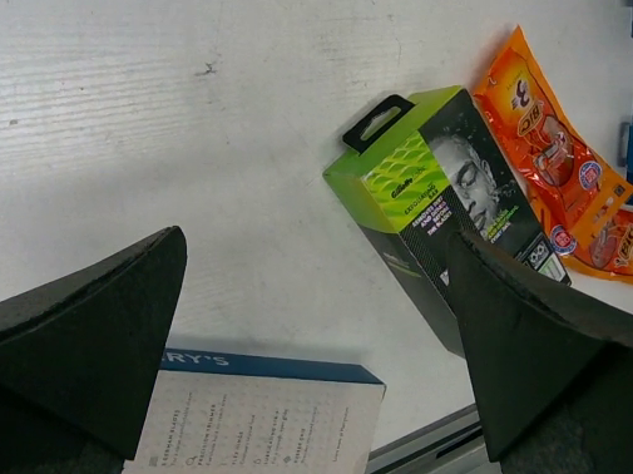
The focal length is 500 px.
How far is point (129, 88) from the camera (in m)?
0.28
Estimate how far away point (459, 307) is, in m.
0.14
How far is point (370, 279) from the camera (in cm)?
35.6
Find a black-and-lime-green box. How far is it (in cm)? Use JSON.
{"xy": [425, 176], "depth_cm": 30.6}
